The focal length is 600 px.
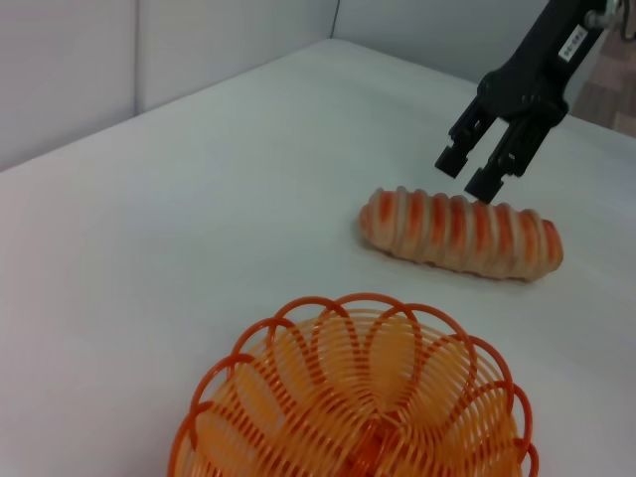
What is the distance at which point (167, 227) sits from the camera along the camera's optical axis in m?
0.394

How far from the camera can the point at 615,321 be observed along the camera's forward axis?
1.322 ft

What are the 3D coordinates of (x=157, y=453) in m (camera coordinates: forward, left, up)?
(0.261, 0.066, -0.091)

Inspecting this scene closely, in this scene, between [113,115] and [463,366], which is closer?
[463,366]

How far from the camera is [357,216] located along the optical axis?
1.479ft

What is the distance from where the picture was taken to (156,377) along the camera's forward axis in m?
0.293

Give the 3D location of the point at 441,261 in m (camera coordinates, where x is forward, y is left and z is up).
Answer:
(0.401, -0.086, -0.014)

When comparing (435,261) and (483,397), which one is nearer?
(483,397)

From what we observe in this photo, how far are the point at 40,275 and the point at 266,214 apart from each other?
154mm

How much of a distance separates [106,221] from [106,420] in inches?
6.09

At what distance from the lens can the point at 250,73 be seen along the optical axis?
64.5cm

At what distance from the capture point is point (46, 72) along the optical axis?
0.411 meters

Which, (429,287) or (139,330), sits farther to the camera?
(429,287)

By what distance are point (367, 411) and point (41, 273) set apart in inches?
7.60

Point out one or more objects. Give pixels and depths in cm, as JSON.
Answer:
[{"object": "grey wall", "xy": [150, 60], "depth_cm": 49.9}, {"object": "bread", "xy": [462, 234], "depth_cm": 39.0}, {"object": "basket", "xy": [358, 398], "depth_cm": 28.6}]

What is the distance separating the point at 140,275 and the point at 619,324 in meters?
0.307

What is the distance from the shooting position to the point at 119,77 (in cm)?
47.7

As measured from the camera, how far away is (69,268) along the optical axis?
0.345 metres
